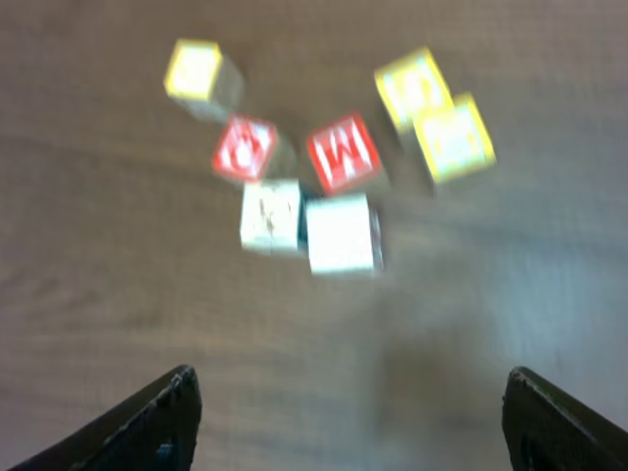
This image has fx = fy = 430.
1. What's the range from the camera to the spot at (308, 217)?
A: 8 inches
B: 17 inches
A
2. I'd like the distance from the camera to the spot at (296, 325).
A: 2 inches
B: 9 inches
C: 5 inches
B
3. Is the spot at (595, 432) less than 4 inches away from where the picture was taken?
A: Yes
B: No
A
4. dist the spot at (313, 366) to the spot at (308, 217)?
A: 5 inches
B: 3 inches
B
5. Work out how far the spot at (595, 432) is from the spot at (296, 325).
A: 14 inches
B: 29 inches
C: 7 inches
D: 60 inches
C
